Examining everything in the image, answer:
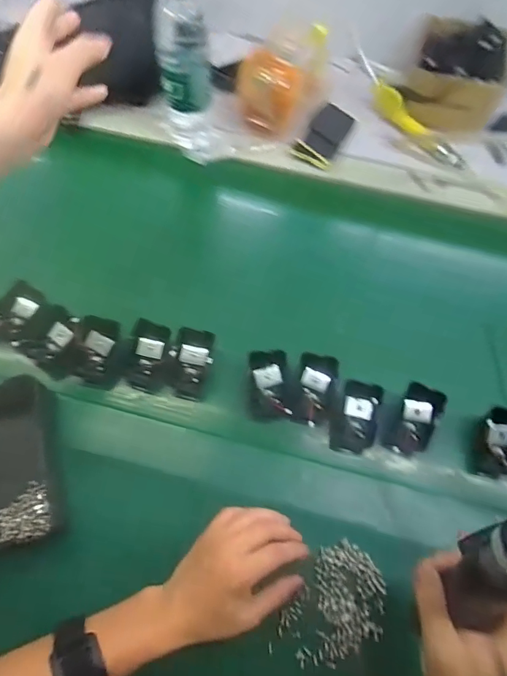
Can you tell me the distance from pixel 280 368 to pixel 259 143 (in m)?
0.359

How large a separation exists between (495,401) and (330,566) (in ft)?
1.254

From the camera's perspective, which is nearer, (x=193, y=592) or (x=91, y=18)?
(x=193, y=592)

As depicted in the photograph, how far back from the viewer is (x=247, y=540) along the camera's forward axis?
40.4cm

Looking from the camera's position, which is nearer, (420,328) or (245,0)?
(420,328)

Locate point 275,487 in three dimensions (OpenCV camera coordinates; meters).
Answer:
(0.024, 0.159, 0.482)

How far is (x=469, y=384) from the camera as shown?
714 mm

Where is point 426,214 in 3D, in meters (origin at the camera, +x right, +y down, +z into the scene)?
(0.329, -0.235, 0.876)

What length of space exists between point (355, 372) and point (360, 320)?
0.106 metres

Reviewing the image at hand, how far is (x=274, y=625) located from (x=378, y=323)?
604 millimetres

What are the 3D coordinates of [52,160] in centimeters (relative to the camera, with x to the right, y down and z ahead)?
(-32.8, -28.9, 76.4)

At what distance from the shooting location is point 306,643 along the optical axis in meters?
0.413

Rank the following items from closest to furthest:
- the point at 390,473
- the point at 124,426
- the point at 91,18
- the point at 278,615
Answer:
the point at 278,615 → the point at 390,473 → the point at 124,426 → the point at 91,18

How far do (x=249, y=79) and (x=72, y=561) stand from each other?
65.9cm

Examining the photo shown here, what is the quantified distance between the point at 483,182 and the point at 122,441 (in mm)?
612

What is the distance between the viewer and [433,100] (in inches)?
25.70

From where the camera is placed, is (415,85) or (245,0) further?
(245,0)

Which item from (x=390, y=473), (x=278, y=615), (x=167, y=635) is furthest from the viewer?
(x=390, y=473)

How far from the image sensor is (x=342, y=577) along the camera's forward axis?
1.424 feet

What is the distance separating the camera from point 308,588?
43.1 centimetres

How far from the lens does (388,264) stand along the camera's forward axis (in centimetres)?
87.9

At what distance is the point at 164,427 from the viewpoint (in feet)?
1.776

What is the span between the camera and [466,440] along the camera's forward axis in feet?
2.158
